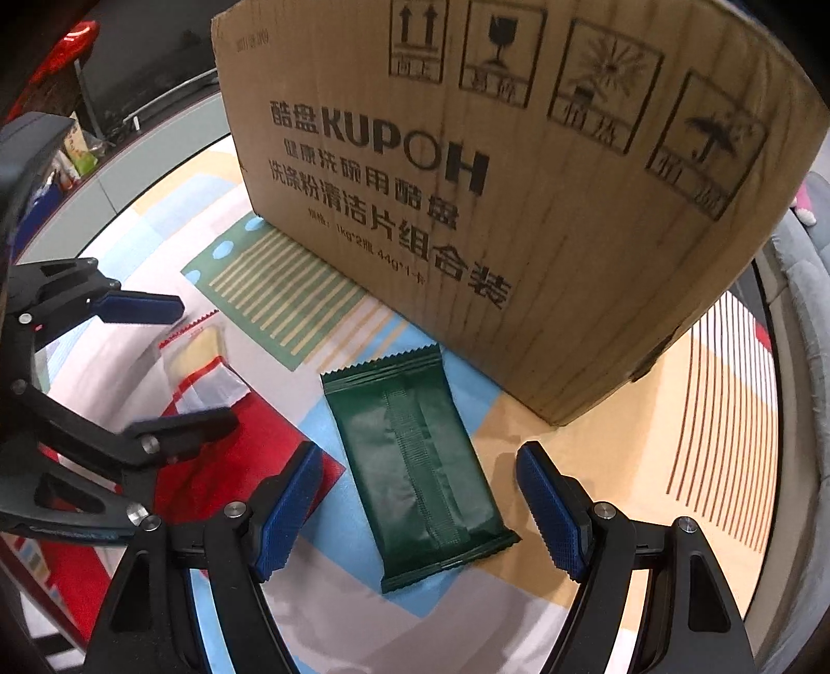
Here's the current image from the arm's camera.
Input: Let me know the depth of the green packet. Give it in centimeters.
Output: It's roughly 10.9 cm from the lens.
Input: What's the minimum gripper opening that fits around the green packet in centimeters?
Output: That'd be about 4.7 cm.
